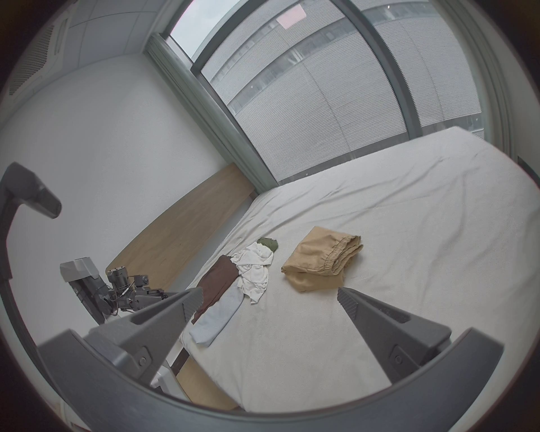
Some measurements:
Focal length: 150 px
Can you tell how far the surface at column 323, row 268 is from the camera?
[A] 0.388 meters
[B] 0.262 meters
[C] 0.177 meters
[A] 0.388 meters
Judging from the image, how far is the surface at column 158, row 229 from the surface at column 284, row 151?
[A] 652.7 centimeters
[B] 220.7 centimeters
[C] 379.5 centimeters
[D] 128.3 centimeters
[D] 128.3 centimeters
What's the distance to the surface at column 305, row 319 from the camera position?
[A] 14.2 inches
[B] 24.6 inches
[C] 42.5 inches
[A] 14.2 inches
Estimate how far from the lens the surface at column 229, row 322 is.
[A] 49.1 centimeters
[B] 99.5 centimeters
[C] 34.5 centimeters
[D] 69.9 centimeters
[A] 49.1 centimeters
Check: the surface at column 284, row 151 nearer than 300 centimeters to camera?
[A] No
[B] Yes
[B] Yes
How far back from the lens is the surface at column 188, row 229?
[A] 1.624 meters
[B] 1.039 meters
[B] 1.039 meters
